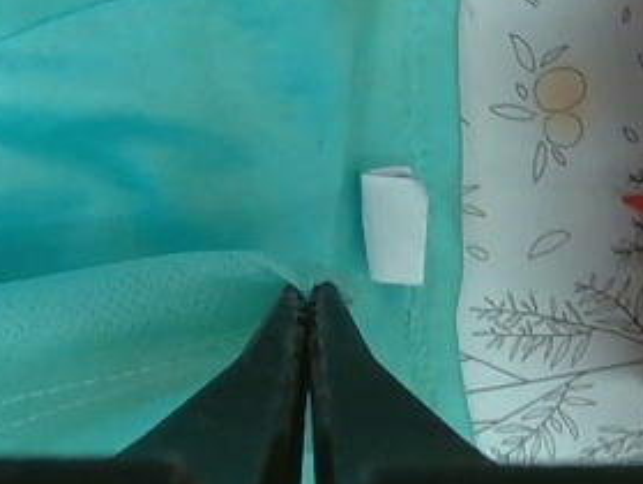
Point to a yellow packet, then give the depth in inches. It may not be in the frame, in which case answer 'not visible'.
not visible
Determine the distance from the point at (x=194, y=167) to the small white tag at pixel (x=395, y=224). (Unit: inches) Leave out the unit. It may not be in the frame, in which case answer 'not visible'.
2
